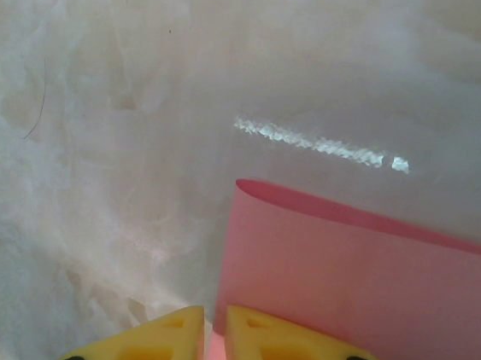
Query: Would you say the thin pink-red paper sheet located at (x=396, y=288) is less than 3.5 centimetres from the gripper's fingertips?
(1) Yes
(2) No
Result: 2
